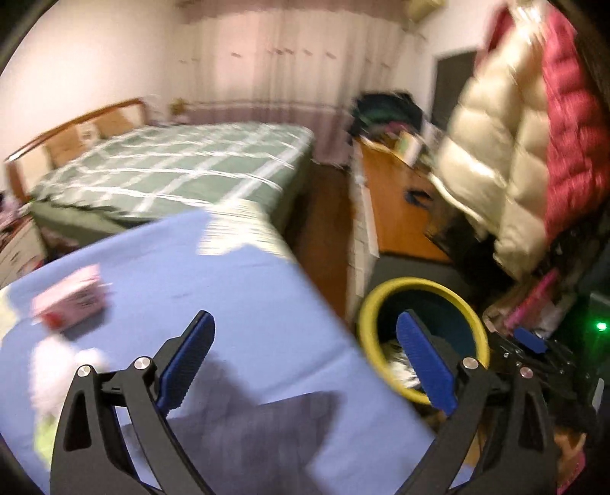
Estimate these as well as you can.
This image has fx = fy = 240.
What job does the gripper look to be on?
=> It looks like tidying up, perhaps moving items off the table into the bin, though nothing is held yet.
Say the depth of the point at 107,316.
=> about 0.212 meters
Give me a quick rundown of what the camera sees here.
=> It's a bedroom seen past two open gripper fingers with blue pads, with a blue-covered surface in the foreground holding a pink box and a crumpled whitish item. Behind it are a bed with a green and white patterned cover and closed curtains. On the right there's a dark bin with a yellow rim, a wooden-topped cabinet and some hanging puffy jackets.
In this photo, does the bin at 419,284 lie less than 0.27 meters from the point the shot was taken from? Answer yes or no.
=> no
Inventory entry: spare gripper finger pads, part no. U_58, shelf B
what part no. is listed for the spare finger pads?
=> U_58
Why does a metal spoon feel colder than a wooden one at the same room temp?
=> Metal conducts heat away from your hand faster than wood does.
